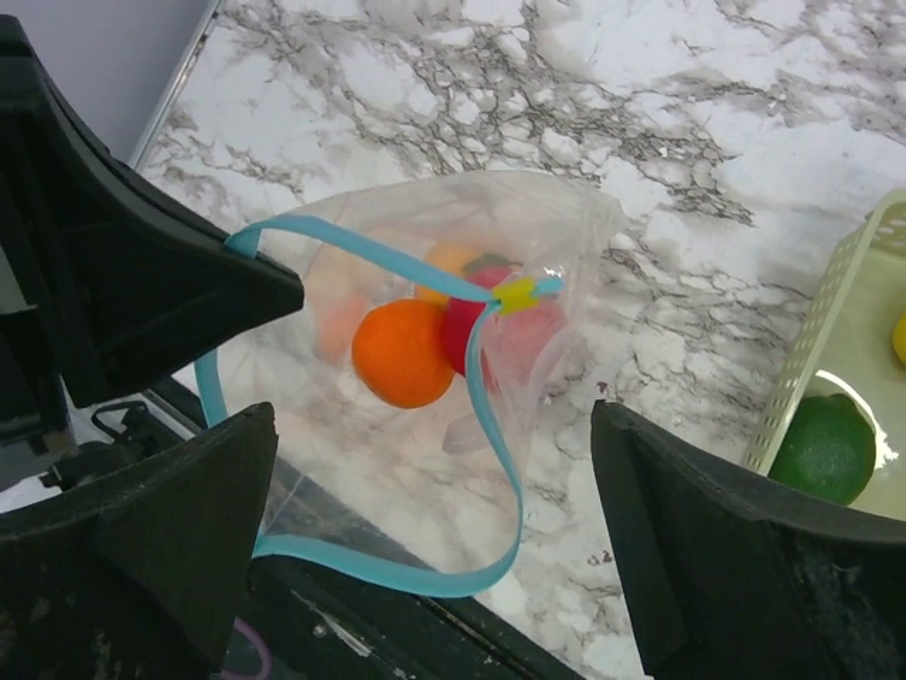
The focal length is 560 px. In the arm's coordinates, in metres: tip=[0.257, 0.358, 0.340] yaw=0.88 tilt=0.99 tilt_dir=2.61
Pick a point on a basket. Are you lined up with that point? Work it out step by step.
Basket: pixel (841, 353)
Going straight down, the gripper lands at: (548, 405)
Error right in the picture: about 0.219 m
Error up in the picture: about 0.035 m
Picture right, in the arm's axes = (cos(yaw), sin(yaw)) = (cos(0.88), sin(0.88)) = (0.637, 0.771)
Picture up, in the arm's axes = (-sin(yaw), cos(yaw)) = (-0.771, 0.637)
Move = error right * picture right + error up * picture up = 0.219 * (0.637, 0.771) + 0.035 * (-0.771, 0.637) = (0.113, 0.191) m
Goal = tip + move = (0.257, 0.358) + (0.113, 0.191) = (0.370, 0.549) m
Length of the move = sqrt(0.113^2 + 0.191^2) = 0.222 m
Lined up (within 0.02 m)? 0.222 >= 0.02, so no
